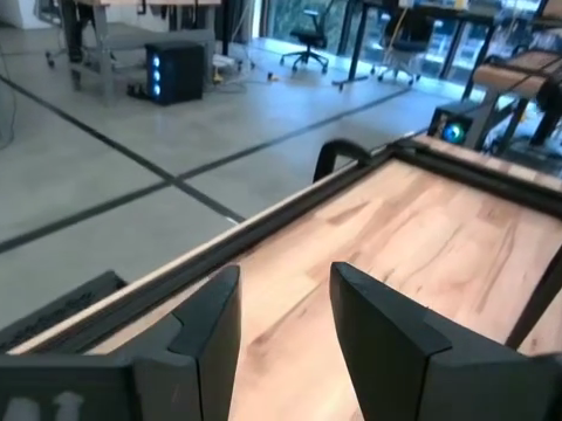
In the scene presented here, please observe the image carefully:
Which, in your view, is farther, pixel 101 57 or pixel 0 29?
pixel 0 29

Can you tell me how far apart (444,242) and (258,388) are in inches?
13.82

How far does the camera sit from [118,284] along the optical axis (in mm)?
730

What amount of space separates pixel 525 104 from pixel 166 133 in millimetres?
2508

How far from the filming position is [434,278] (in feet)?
1.549

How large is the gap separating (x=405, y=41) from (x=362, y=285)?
4.801 meters

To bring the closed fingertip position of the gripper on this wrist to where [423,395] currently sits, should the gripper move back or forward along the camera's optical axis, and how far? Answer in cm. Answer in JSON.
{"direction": "back", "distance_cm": 4.9}

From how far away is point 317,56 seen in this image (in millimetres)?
5023

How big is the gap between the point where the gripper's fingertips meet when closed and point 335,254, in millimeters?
381

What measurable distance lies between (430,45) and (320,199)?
15.314 feet

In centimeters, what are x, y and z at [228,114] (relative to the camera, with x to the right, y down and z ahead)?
(-46.1, -84.3, 330.1)

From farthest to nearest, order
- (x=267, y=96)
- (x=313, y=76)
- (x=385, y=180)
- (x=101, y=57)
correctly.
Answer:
(x=313, y=76), (x=267, y=96), (x=101, y=57), (x=385, y=180)

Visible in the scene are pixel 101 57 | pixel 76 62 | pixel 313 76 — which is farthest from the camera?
pixel 313 76

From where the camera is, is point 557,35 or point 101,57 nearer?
point 557,35

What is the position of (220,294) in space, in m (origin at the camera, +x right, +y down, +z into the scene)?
(-0.013, 0.018, 0.082)

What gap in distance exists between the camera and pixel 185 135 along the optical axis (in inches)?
110.97

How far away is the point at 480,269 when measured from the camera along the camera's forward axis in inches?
19.76

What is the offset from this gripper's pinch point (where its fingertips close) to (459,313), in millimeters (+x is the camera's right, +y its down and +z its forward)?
(192, 93, 317)

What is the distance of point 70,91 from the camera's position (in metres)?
3.291

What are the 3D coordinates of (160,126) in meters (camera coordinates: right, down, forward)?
(-0.937, -0.651, 2.889)

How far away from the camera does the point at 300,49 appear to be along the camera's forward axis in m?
5.294

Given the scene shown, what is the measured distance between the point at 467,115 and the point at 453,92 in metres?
2.509

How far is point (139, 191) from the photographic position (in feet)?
6.831

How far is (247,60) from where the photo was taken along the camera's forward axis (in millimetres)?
4934

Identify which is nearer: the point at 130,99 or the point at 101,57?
the point at 101,57

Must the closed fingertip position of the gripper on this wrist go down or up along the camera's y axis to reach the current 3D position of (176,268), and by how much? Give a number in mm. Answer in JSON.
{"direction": "down", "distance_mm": 41}

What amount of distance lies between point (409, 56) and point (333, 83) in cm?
99.7
